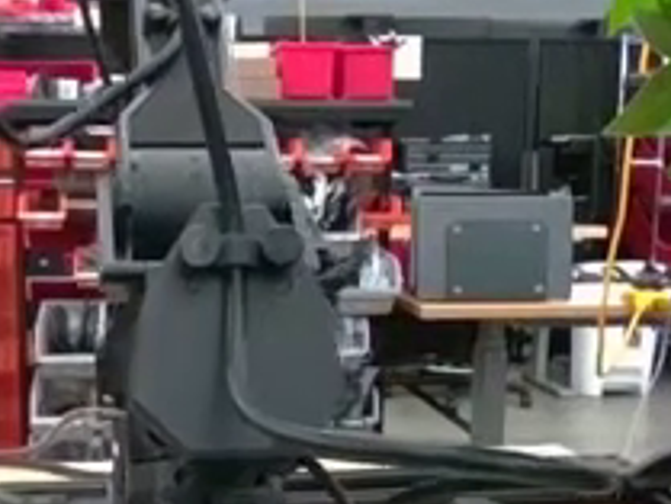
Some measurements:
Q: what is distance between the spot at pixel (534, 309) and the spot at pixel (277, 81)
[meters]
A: Approximately 0.807 meters.
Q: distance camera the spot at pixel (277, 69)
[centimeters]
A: The depth is 253.9 centimeters.
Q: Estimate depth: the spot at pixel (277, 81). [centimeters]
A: The camera is 255.1 centimeters from the spot at pixel (277, 81).
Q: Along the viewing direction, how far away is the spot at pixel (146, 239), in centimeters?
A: Around 34.4 centimeters.
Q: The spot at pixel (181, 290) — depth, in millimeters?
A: Looks like 306 millimeters.
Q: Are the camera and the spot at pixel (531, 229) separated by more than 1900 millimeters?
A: Yes.
